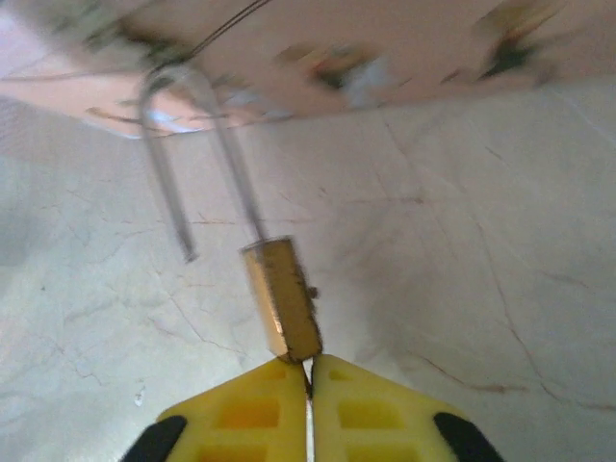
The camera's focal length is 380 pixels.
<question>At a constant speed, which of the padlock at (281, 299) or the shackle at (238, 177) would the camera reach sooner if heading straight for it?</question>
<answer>the padlock</answer>
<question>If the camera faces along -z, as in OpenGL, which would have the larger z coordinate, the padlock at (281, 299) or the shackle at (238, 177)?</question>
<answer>the padlock</answer>
